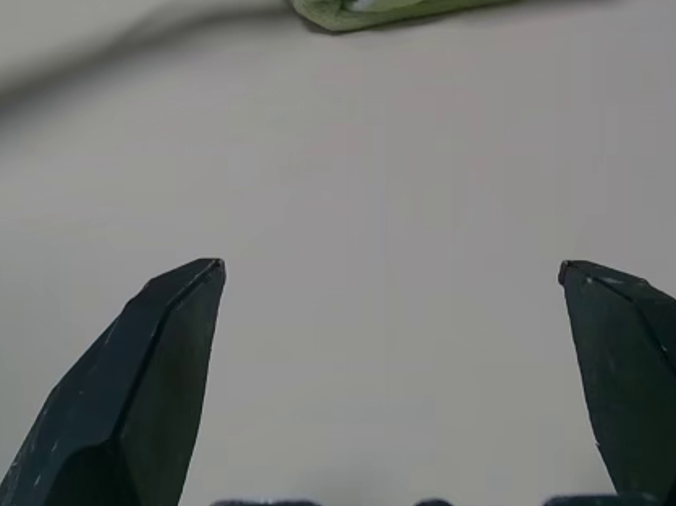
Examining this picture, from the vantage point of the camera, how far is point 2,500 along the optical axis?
70 millimetres

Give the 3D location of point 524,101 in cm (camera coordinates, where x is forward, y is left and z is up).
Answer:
(33.6, -9.9, 8.1)

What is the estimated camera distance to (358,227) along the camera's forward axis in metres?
0.249

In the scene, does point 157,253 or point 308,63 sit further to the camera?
point 308,63

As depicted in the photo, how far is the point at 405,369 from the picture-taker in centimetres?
19.5

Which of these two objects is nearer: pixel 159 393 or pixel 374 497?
pixel 159 393

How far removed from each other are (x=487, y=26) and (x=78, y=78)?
10.52 inches

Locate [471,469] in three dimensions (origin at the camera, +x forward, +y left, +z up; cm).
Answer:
(16.7, -3.5, -5.6)

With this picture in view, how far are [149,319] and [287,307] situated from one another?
0.403ft

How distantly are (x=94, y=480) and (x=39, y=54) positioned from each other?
0.400 meters

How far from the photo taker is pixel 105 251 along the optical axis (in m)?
0.245

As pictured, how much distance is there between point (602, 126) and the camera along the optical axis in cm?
31.4

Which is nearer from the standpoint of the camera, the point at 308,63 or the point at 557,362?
the point at 557,362

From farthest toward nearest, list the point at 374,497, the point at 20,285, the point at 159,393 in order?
1. the point at 20,285
2. the point at 374,497
3. the point at 159,393

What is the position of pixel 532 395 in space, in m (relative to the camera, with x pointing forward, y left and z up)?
(0.186, -0.056, -0.041)

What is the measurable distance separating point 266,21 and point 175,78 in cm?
10.4

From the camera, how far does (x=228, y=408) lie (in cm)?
18.8

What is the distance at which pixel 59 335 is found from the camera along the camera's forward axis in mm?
211

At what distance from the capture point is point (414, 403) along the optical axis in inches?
7.30

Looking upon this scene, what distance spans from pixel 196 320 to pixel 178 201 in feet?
0.562

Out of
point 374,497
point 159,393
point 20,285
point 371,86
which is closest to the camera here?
point 159,393

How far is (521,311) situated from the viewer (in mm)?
212

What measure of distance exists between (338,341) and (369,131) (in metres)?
0.136
